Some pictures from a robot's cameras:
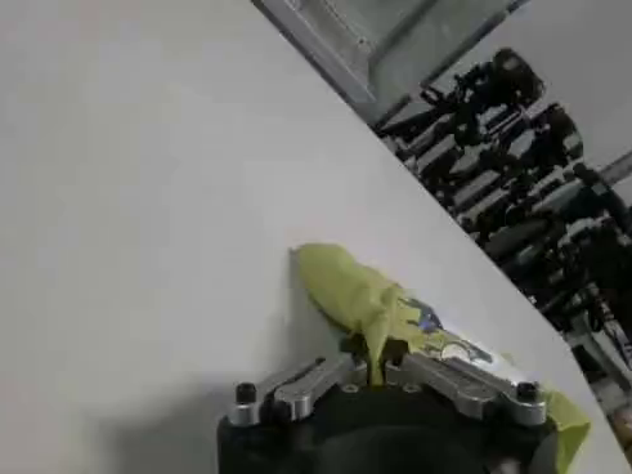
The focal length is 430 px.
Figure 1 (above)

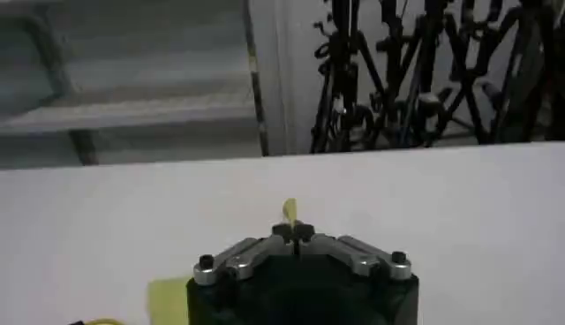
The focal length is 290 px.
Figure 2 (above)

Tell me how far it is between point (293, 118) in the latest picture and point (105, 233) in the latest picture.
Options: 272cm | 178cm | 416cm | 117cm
117cm

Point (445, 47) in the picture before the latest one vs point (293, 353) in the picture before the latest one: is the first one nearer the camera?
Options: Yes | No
No

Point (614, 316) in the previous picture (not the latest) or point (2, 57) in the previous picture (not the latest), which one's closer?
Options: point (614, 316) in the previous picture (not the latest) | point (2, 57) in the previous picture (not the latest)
point (2, 57) in the previous picture (not the latest)

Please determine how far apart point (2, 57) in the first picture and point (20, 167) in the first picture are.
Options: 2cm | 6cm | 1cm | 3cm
6cm

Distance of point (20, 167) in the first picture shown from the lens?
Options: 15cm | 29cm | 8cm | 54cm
15cm

